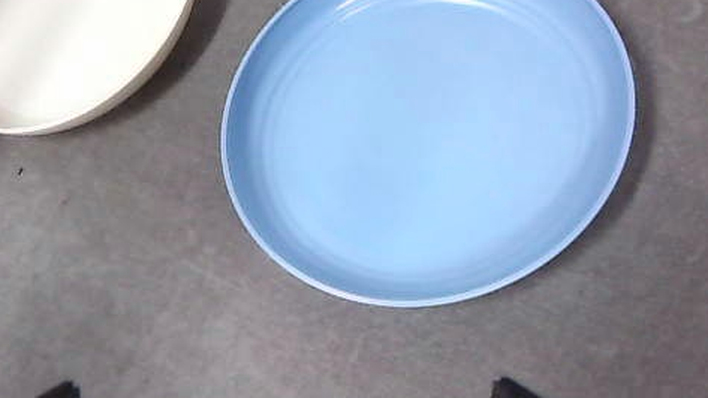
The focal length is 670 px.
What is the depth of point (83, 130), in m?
0.424
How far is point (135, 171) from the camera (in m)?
0.401
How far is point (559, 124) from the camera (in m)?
0.328
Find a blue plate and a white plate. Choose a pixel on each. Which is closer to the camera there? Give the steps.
Blue plate: at (428, 126), depth ≈ 35.0 cm
White plate: at (62, 3), depth ≈ 45.8 cm
Compare the depths: 35.0 < 45.8
Closer to the camera: blue plate
